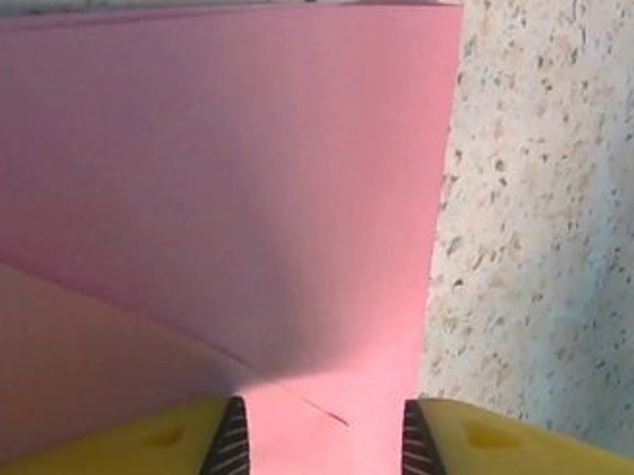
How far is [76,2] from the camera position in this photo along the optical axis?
63mm

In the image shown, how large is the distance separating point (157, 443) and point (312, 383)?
3.3 centimetres

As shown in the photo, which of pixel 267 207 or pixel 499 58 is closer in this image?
pixel 267 207

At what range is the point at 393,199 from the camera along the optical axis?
0.342 ft

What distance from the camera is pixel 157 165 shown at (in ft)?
0.244

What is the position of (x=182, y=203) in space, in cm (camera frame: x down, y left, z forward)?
(-0.4, 1.4, 7.8)

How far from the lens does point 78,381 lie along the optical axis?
78 millimetres

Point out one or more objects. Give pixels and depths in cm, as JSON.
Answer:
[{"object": "folded paper", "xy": [84, 195], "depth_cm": 7.0}]

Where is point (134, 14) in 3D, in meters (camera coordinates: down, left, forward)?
(-0.020, 0.017, 0.067)

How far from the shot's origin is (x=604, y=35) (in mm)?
133

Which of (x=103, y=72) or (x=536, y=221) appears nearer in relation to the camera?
(x=103, y=72)

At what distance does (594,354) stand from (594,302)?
1.8 centimetres

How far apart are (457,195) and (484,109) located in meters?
0.014

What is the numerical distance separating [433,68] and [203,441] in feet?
0.183

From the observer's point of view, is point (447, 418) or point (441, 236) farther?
point (441, 236)

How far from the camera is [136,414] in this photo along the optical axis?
85 mm

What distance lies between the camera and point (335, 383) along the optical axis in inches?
4.38

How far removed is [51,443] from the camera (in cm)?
7.8
